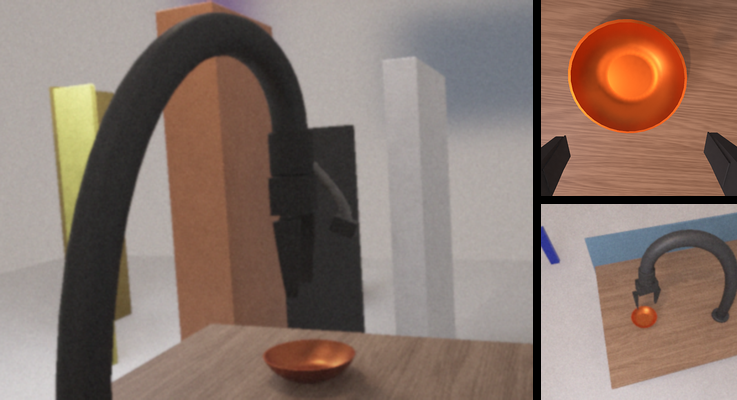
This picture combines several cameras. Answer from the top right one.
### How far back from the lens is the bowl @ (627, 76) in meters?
Around 0.222 m.

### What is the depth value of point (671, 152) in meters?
Close to 0.282 m.

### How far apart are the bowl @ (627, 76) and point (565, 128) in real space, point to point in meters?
About 0.134 m.

